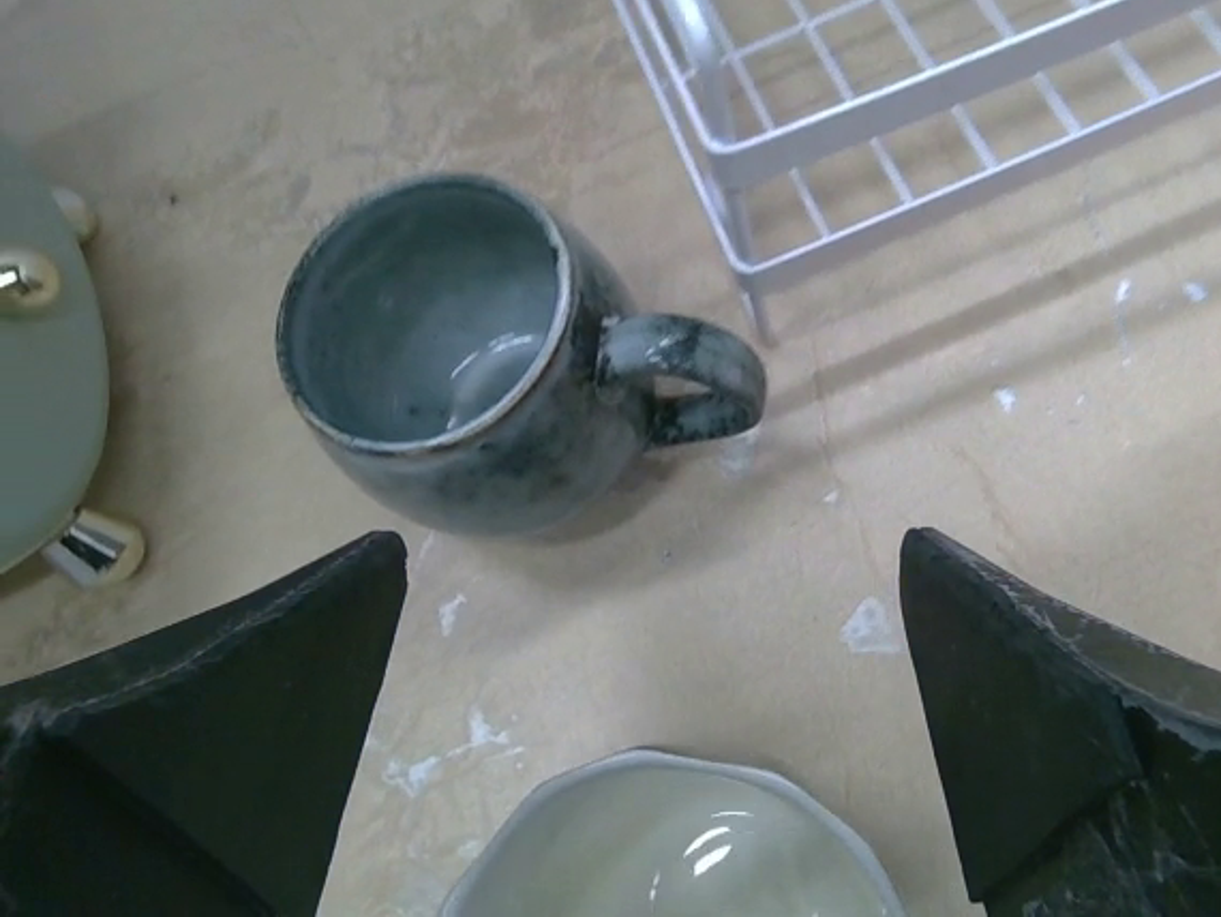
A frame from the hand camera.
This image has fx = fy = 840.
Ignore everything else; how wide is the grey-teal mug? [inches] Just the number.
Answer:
4.0
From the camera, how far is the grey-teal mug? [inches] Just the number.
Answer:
11.2
